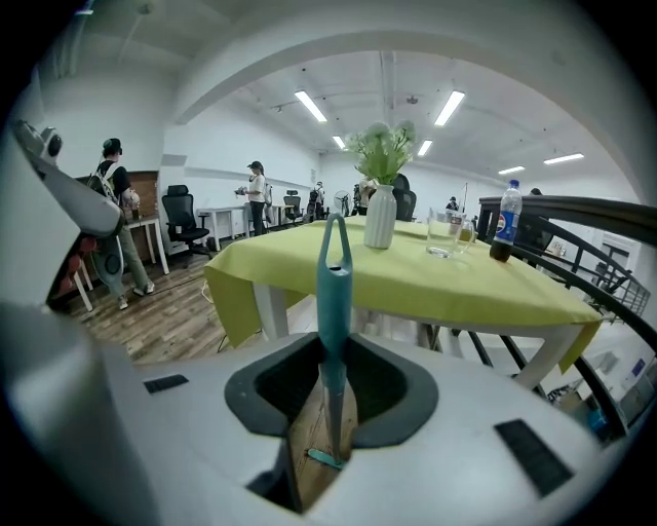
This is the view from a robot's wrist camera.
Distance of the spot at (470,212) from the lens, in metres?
4.10 meters
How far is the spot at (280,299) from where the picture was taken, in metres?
0.34 meters
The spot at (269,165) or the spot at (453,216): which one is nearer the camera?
The spot at (453,216)
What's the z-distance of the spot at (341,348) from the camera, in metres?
0.10 meters
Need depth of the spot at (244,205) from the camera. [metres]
3.13 meters
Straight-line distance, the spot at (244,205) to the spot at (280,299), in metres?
3.59 meters
